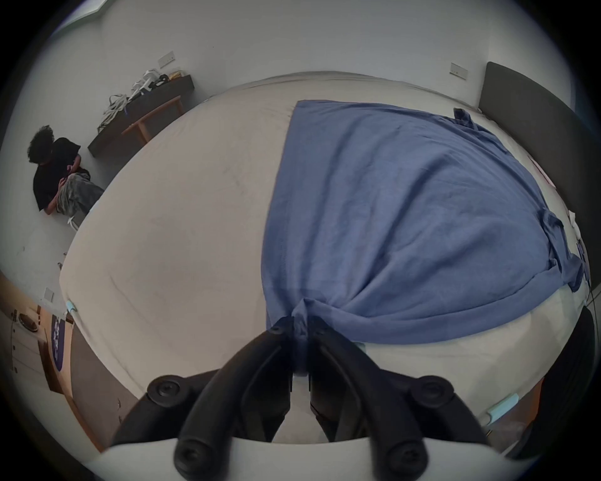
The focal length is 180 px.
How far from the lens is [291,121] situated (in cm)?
29.7

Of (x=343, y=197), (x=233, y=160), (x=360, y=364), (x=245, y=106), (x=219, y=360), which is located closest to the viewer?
(x=360, y=364)

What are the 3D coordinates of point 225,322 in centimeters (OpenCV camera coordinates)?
(-5.6, 6.1, 11.7)

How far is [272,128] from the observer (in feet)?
0.935

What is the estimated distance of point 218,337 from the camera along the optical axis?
111mm

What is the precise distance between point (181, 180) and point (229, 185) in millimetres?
111

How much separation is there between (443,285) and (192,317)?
201mm

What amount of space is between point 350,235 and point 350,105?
0.394 m

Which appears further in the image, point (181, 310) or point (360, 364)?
point (181, 310)

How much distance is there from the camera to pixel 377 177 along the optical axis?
0.581ft

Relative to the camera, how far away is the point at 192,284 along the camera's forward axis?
136mm

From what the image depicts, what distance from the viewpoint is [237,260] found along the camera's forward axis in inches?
5.68

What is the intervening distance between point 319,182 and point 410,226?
10.1cm

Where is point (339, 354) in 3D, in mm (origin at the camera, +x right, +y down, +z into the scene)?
(17, 49, 66)

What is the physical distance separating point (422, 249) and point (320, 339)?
4.10 inches

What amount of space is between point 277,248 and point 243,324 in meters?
0.065

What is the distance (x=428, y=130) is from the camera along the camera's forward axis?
26.7 centimetres

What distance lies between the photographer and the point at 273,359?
67mm

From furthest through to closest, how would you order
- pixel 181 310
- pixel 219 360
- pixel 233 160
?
pixel 233 160 → pixel 181 310 → pixel 219 360

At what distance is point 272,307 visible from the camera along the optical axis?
11.5 cm

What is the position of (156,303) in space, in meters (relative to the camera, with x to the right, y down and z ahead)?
(-0.140, 0.060, 0.128)

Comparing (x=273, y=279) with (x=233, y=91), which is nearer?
(x=273, y=279)

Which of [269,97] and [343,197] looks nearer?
[343,197]
